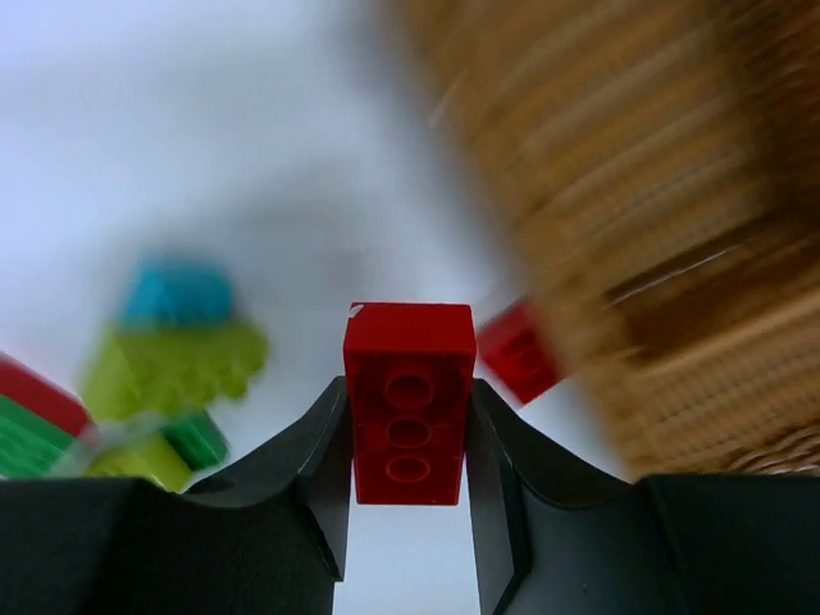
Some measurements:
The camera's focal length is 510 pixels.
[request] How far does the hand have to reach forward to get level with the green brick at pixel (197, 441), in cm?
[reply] Roughly 2.8 centimeters.
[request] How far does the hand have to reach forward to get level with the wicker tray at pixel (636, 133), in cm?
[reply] Roughly 8.9 centimeters.
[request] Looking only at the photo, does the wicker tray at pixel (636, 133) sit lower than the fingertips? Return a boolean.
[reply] False.
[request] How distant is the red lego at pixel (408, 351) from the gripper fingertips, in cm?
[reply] That's about 3.1 centimeters.
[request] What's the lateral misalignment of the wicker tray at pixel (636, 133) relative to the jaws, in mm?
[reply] 84 millimeters to the right or so.
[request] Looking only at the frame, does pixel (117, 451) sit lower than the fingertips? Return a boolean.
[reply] True.
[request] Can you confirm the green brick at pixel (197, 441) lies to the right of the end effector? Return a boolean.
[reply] False
